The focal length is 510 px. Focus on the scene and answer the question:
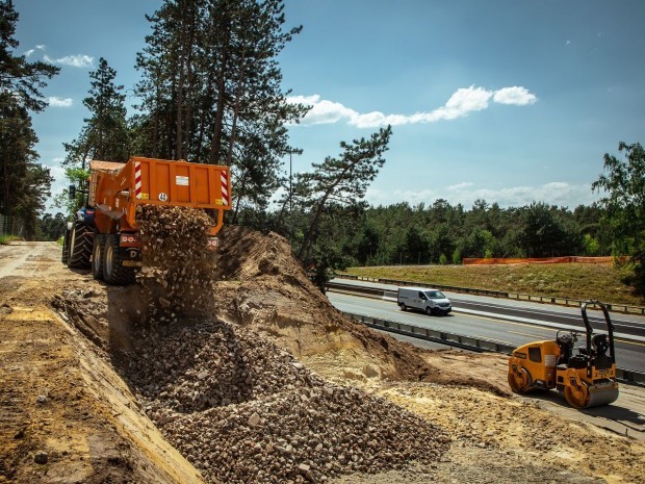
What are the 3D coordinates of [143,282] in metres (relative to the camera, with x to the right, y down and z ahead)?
(-3.75, 0.85, 10.77)

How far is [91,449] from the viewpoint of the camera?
4699 millimetres

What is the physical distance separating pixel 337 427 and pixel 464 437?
307 cm

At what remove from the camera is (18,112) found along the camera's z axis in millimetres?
30781

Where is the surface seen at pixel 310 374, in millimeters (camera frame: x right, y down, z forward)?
(-239, 2636, 10273)

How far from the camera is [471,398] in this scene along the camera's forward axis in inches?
515

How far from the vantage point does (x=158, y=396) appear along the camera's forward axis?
347 inches

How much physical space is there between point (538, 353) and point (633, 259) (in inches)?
1313

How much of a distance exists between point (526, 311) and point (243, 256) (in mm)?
25123

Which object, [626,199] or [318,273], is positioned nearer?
[318,273]

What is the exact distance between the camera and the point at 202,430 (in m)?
7.84

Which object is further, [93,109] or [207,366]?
[93,109]

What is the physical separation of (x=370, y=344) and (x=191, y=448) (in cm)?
849

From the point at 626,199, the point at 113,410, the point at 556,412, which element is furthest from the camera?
the point at 626,199

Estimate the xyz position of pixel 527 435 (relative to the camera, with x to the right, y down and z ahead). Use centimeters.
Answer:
(437, 411, 1095)

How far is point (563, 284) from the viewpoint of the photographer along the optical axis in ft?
153

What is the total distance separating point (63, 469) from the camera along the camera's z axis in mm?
4258

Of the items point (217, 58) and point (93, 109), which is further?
point (93, 109)

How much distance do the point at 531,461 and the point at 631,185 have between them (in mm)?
42160

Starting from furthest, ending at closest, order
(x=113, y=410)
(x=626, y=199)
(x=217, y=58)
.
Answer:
1. (x=626, y=199)
2. (x=217, y=58)
3. (x=113, y=410)

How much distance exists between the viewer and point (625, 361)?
21516 mm

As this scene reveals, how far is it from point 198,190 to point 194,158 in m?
23.3

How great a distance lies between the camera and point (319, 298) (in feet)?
50.0
